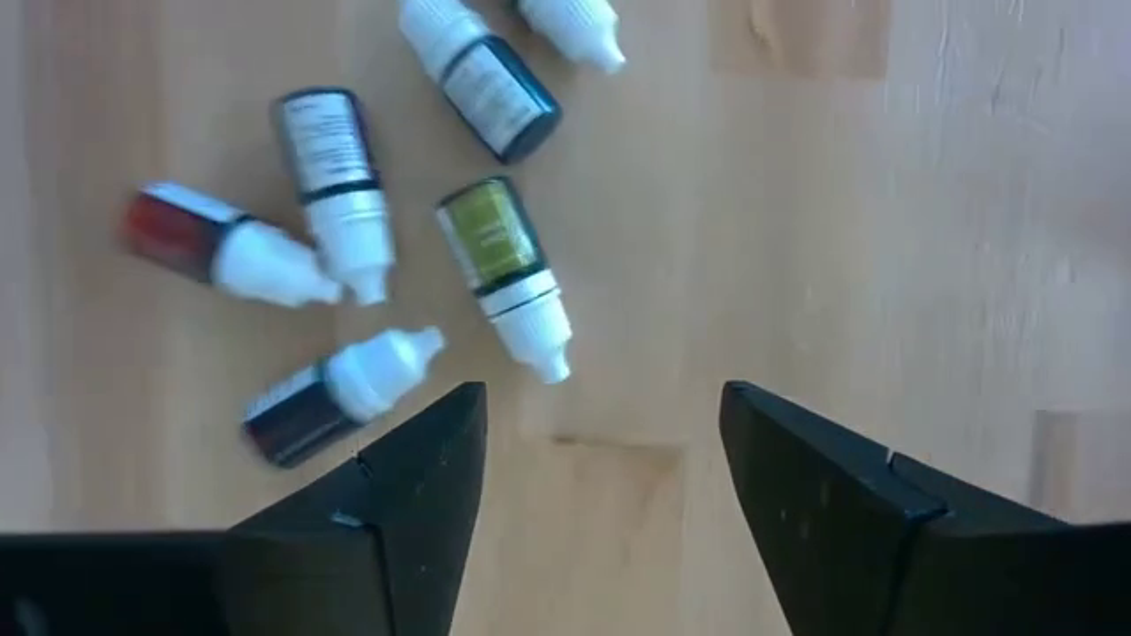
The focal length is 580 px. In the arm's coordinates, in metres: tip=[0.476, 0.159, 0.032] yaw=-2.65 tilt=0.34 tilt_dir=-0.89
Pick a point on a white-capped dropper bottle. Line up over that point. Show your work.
White-capped dropper bottle: pixel (324, 403)
Spot straight below the gripper: (615, 385)
Error right in the picture ≈ -0.067 m
Error up in the picture ≈ -0.002 m
Picture right, in the arm's axes = (cos(yaw), sin(yaw)) = (cos(-2.65), sin(-2.65)) = (-0.882, -0.472)
Picture up, in the arm's axes = (-sin(yaw), cos(yaw)) = (0.472, -0.882)
Move = error right · picture right + error up · picture up = -0.067 · (-0.882, -0.472) + (-0.002) · (0.472, -0.882) = (0.058, 0.033) m
Goal = tip + move = (0.476, 0.159) + (0.058, 0.033) = (0.534, 0.192) m
Length of the move = √(0.058² + 0.033²) = 0.067 m
Lined up before the move (within 0.02 m)? 0.067 ≥ 0.02, so no
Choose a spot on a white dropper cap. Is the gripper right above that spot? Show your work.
White dropper cap: pixel (532, 327)
Spot straight below the gripper: (615, 385)
Error right in the picture ≈ -0.019 m
Error up in the picture ≈ 0.015 m
Picture right, in the arm's axes = (cos(yaw), sin(yaw)) = (cos(-2.65), sin(-2.65)) = (-0.882, -0.472)
Picture up, in the arm's axes = (-sin(yaw), cos(yaw)) = (0.472, -0.882)
Move = error right · picture right + error up · picture up = -0.019 · (-0.882, -0.472) + 0.015 · (0.472, -0.882) = (0.024, -0.004) m
Goal = tip + move = (0.476, 0.159) + (0.024, -0.004) = (0.500, 0.155) m
Length of the move = √(0.024² + (-0.004)²) = 0.024 m
Lined up (within 0.02 m)? 0.024 ≥ 0.02, so no
